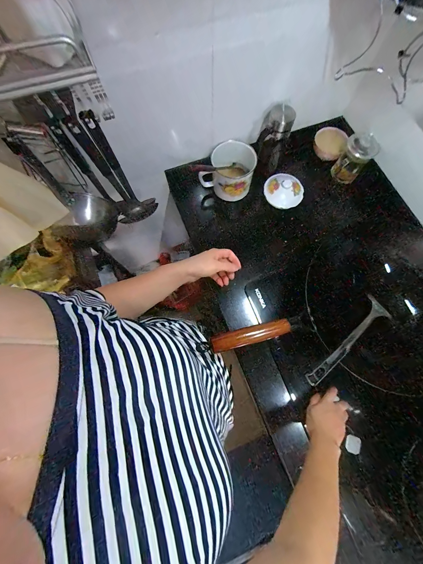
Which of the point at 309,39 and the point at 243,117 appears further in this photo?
the point at 243,117

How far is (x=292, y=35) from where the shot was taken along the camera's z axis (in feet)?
1.53

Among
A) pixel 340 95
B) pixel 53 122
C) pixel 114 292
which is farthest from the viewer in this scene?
pixel 340 95

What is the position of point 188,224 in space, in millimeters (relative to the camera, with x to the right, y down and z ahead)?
(-80, -218, 867)

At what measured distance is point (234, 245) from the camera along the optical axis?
82.0 cm

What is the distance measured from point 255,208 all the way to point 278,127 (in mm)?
253

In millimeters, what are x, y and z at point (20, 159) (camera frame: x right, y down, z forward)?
(-304, -198, 377)

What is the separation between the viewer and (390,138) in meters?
0.58

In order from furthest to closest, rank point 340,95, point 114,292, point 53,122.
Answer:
1. point 340,95
2. point 114,292
3. point 53,122

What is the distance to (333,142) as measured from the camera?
709mm

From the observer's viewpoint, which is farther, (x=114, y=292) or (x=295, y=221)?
(x=295, y=221)

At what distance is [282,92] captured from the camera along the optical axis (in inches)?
23.73

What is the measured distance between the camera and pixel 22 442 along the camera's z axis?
0.17 meters

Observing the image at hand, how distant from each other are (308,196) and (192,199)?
37.3 centimetres

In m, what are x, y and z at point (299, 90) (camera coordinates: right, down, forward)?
(0.241, -0.519, 0.602)

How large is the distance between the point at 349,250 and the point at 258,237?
0.28 meters

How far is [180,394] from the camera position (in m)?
0.29

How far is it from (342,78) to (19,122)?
73.1 centimetres

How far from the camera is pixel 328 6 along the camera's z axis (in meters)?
0.43

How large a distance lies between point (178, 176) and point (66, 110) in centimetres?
39.0

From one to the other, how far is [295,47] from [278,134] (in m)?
0.17

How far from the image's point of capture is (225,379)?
1.540ft

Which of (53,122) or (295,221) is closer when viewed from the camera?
(53,122)
